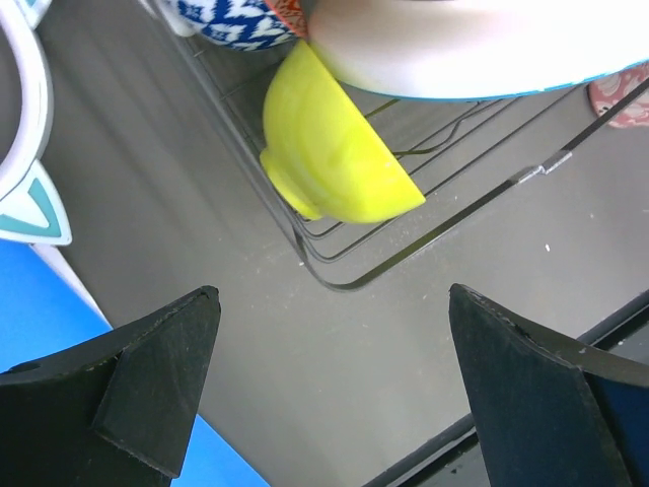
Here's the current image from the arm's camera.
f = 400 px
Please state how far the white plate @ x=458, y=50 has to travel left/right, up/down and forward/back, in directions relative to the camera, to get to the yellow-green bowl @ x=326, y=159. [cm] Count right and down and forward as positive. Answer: [-5, +3, +4]
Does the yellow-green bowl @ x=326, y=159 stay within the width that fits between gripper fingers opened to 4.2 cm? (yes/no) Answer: No
